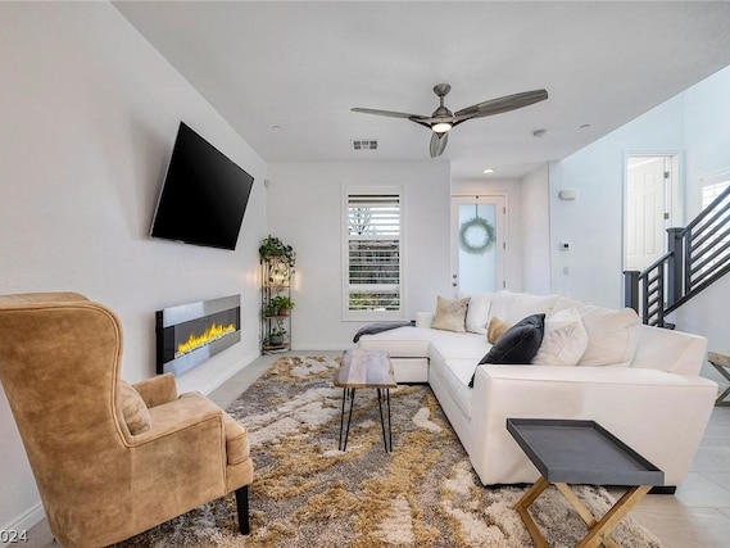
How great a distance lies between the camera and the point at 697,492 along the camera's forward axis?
5.81ft

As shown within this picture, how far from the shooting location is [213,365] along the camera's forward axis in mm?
3272

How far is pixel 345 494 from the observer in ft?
5.53

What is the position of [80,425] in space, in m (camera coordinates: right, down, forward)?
(-0.91, 0.48, 1.07)

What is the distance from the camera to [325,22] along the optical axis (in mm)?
2085

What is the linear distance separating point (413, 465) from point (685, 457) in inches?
52.1

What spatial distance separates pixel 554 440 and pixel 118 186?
2649 millimetres

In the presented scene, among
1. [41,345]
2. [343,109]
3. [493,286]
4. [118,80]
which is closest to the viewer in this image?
[41,345]

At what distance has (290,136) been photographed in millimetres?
3928

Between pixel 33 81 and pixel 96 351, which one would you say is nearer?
pixel 96 351

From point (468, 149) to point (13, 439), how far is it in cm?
479

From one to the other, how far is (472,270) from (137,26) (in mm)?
5478

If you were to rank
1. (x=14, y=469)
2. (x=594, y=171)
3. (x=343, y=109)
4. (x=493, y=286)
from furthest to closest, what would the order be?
(x=493, y=286), (x=594, y=171), (x=343, y=109), (x=14, y=469)

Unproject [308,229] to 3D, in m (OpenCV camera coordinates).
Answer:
(-0.83, -0.66, 4.96)

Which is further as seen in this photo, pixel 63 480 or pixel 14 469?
pixel 14 469

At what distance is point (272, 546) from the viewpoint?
137cm

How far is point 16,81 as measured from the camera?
4.65 ft

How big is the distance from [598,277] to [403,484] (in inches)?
193

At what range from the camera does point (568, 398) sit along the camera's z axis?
165 cm

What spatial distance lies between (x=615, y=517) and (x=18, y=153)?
9.15 feet

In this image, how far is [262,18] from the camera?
80.4 inches

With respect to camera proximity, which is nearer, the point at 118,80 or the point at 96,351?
the point at 96,351

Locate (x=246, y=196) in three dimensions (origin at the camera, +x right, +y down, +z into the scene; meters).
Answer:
(-1.21, -0.79, 3.46)
